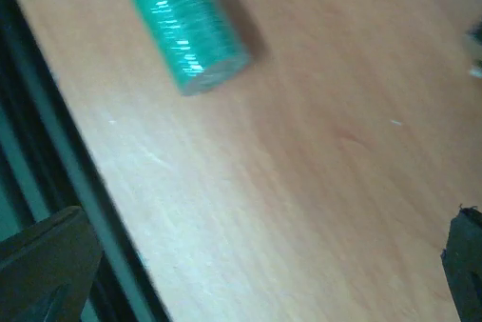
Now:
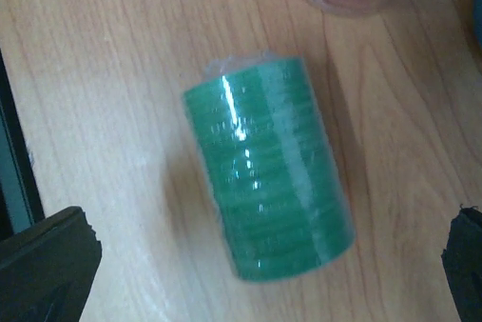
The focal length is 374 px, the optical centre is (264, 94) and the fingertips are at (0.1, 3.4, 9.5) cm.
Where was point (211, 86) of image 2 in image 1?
out of view
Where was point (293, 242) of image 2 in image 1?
[203, 48]
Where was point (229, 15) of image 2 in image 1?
out of view
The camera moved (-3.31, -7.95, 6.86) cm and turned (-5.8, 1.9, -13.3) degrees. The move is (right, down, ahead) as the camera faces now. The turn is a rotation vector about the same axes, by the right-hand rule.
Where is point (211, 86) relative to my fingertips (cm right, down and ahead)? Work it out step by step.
In image 1: out of view, so can't triangulate
Depth ≈ 9.4 cm
Right of the camera = (x − centre x) × depth / focal length = (211 − 264) × 9.4 / 374 = -1.3 cm
Down from the camera = (y − centre y) × depth / focal length = (86 − 94) × 9.4 / 374 = -0.2 cm
Offset = (right, down, depth) − fingertips = (-1.3, -0.2, 9.4) − (0.1, 3.4, 9.5) = (-1.4, -3.6, -0.1) cm
Would the fingertips close on that exact spot? no
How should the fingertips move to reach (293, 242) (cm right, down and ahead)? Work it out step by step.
In image 1: (203, 48)
Lens distortion: small
Corrected for the turn = (203, 48) rotated by (5.8, -1.9, 13.3) degrees = (206, -6)
Parallax in y = -6 − 242 = -248 px
Pixels from centre = -6 − 94 = -100 px
Depth = (focal length × move down − pixels from centre × move ahead) / parallax = (374 × (-7.95) − (-100) × 6.86) / (-248) = (-2973.3 − (-686)) / (-248) = -2287.3 / (-248) = 9.2 cm
Right of the camera = (x − centre x) × depth / focal length = (293 − 264) × 9.2 / 374 = 0.7 cm
Down from the camera = (y − centre y) × depth / focal length = (242 − 94) × 9.2 / 374 = 3.6 cm
Offset = (right, down, depth) − fingertips = (0.7, 3.6, 9.2) − (0.1, 3.4, 9.5) = (0.6, 0.2, -0.3) cm
Would the fingertips close on that exact spot? yes
